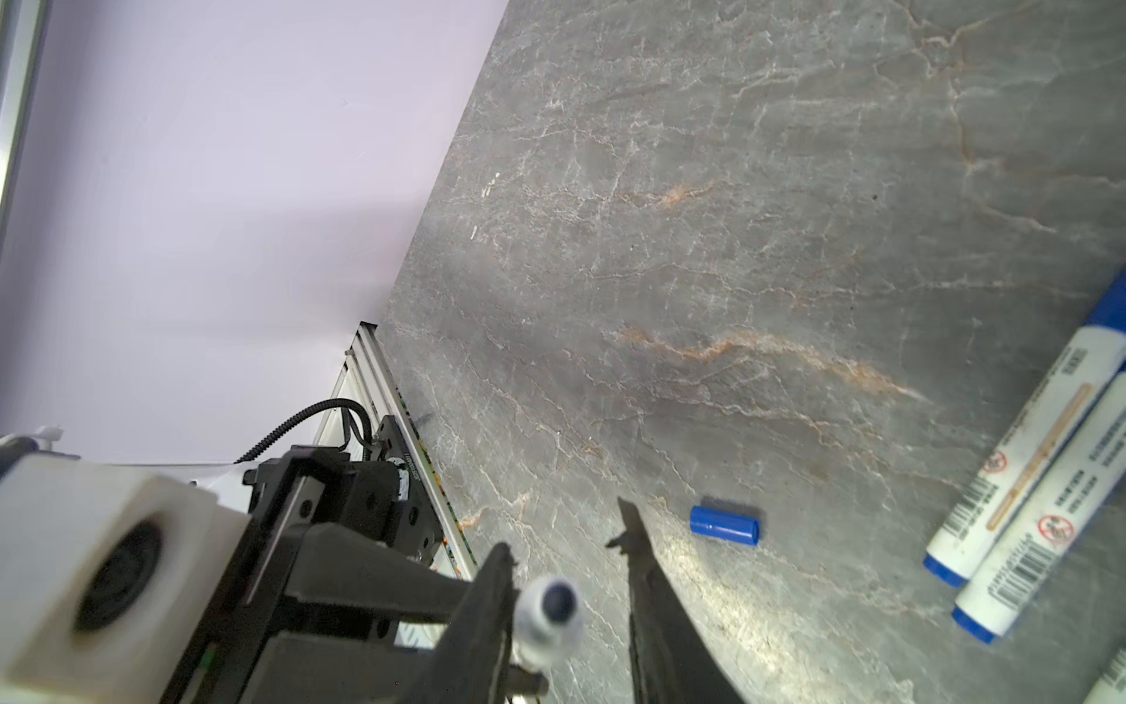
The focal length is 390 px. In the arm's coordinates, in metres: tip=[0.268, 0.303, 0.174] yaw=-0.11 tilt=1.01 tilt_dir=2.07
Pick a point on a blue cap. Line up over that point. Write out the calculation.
Blue cap: pixel (975, 629)
Going straight down, the gripper lands at: (771, 511)
Gap right in the image ≈ 0.070 m
Gap up in the image ≈ -0.034 m
Image right, in the arm's axes = (cos(yaw), sin(yaw)) = (cos(-0.11), sin(-0.11)) = (0.994, -0.110)
Image up, in the arm's axes = (-sin(yaw), cos(yaw)) = (0.110, 0.994)
Move = gap right × image right + gap up × image up = 0.070 × (0.994, -0.110) + (-0.034) × (0.110, 0.994) = (0.066, -0.041) m
Target = tip + move = (0.268, 0.303) + (0.066, -0.041) = (0.334, 0.262) m
Distance to move = √(0.066² + (-0.041)²) = 0.078 m
Lined up already (within 0.02 m)? 0.078 ≥ 0.02, so no
